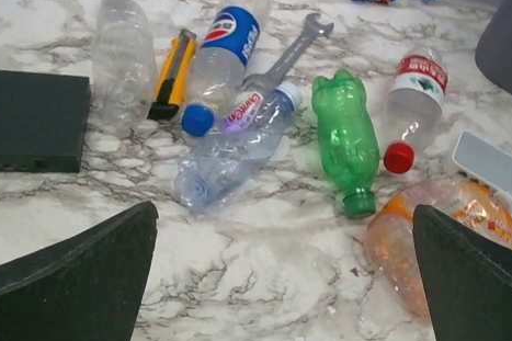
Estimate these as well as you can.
Q: I need the width of the green bottle at (348, 143).
A: 0.058 metres
Q: length the green bottle at (348, 143) please
A: 0.159 metres
Q: Estimate the distance that separates the yellow utility knife at (170, 86) and the green bottle at (348, 143).
A: 0.200 metres
Q: Depth of the yellow utility knife at (170, 86) from the viewer?
A: 0.460 metres
